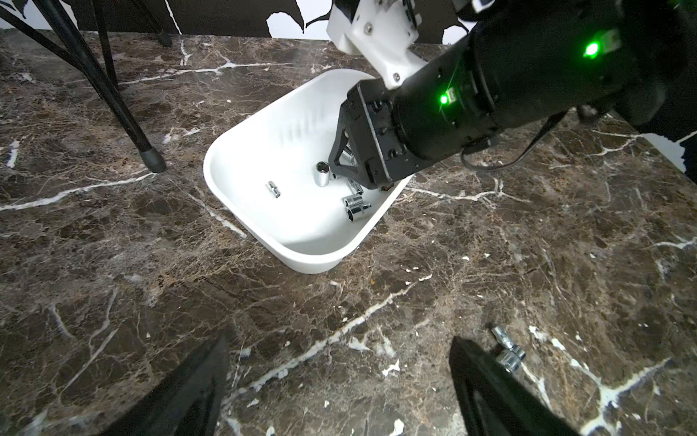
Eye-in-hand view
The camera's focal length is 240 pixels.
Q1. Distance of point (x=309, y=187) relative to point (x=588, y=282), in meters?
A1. 0.348

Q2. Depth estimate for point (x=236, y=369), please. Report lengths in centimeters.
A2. 20.0

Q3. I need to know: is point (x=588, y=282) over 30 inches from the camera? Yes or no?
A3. No

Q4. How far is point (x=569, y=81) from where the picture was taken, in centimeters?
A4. 11.2

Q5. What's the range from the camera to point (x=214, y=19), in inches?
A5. 17.3

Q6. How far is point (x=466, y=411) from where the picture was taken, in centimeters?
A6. 8.5

